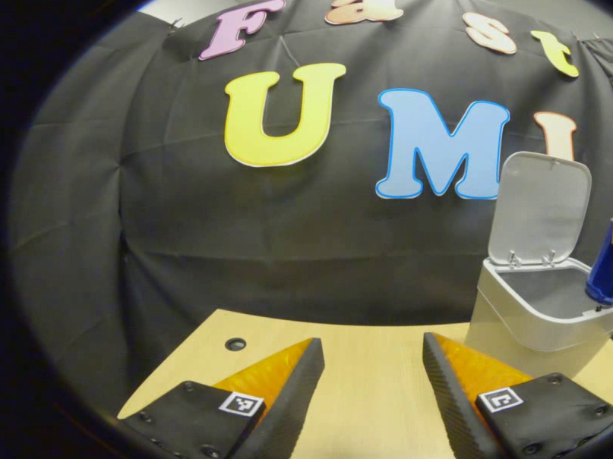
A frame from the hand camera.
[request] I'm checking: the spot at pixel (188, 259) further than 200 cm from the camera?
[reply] No
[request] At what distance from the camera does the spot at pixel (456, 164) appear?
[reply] That's 52.9 cm.
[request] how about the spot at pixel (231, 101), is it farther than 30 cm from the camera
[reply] Yes
